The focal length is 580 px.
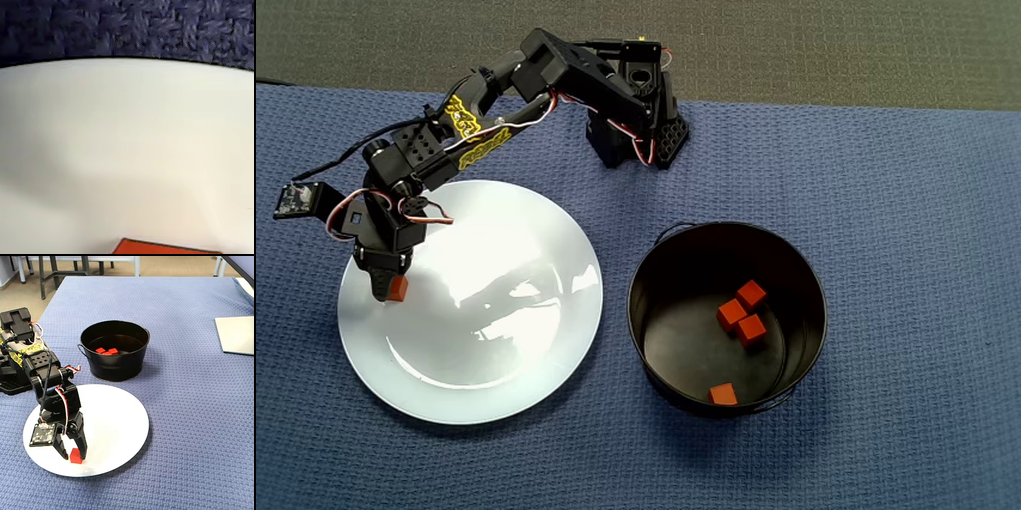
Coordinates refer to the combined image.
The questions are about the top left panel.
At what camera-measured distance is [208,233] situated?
0.122m

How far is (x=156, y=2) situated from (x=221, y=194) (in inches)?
1.67

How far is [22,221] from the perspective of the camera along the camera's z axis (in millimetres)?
126

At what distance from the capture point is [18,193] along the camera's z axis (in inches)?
4.90

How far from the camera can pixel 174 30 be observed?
4.64 inches

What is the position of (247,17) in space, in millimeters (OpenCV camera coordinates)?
(24, -23, 114)

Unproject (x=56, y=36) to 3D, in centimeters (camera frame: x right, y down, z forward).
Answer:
(-1.5, -2.0, 12.3)

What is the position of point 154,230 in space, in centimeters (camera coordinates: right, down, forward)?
(0.6, 2.2, 12.4)

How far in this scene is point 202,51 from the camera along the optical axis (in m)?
0.117

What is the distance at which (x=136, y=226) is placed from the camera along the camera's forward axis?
12.4 centimetres

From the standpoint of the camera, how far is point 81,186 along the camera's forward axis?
0.122 meters

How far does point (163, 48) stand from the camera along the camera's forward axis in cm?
11.9

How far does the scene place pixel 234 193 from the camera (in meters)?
0.117
